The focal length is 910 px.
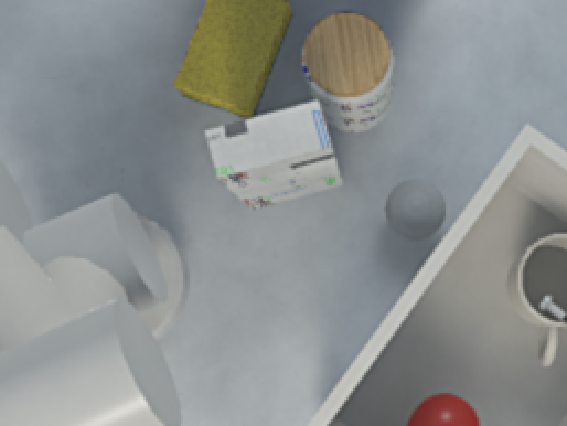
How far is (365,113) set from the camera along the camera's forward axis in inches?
32.12

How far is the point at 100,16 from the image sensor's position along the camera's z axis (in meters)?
0.93

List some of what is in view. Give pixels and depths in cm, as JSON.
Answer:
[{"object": "sponge", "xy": [232, 47], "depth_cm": 87.7}, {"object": "ball", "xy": [415, 210], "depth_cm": 81.3}, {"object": "mug", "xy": [563, 279], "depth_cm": 83.7}]

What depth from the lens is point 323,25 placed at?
2.505 feet

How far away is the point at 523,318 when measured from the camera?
2.758 feet

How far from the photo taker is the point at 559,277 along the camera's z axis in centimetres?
83.8

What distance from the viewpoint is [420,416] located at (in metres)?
0.79

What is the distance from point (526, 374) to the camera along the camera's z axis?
833 millimetres
